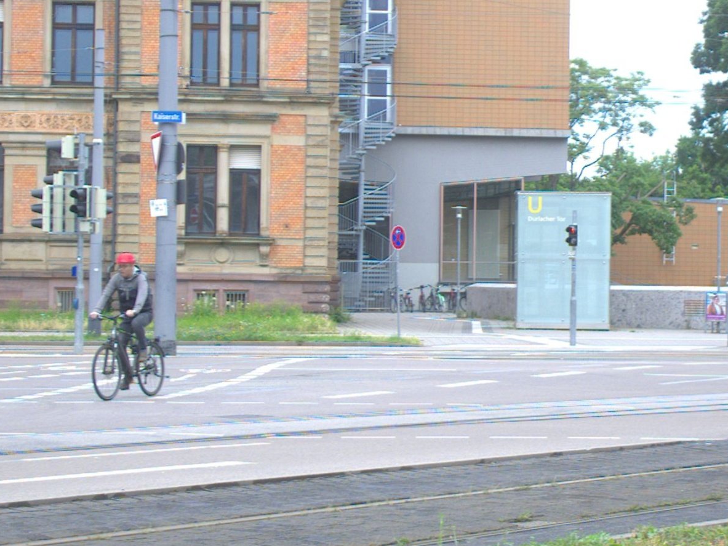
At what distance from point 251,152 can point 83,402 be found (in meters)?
35.1

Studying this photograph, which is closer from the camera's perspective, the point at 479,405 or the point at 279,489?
the point at 279,489

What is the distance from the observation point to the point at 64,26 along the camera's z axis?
199ft

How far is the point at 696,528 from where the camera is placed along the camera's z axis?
11262 millimetres

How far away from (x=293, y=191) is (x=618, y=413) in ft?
121

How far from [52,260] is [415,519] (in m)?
49.0

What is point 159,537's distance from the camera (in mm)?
11824

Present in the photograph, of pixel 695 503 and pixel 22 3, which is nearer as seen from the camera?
pixel 695 503

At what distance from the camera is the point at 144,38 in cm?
6016

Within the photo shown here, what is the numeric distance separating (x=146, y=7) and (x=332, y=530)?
49.5 meters

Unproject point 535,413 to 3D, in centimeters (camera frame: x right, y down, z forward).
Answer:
(193, 158, 2384)

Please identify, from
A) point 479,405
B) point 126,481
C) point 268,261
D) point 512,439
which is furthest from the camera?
point 268,261

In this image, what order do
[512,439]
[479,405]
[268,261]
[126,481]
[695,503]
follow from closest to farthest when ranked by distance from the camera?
1. [695,503]
2. [126,481]
3. [512,439]
4. [479,405]
5. [268,261]

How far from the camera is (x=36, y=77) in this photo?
199 ft

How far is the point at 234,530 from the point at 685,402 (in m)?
15.3

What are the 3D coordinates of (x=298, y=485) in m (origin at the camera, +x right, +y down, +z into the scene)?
(-0.45, 1.44, 14.41)

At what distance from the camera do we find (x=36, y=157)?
60.7 meters

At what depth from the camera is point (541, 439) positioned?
1955cm

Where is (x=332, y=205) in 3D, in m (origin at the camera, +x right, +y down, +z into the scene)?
(-0.93, -1.92, 60.52)

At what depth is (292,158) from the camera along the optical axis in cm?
6045

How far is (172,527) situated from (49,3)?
165 ft

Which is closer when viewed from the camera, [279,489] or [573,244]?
[279,489]

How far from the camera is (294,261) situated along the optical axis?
60.5 meters
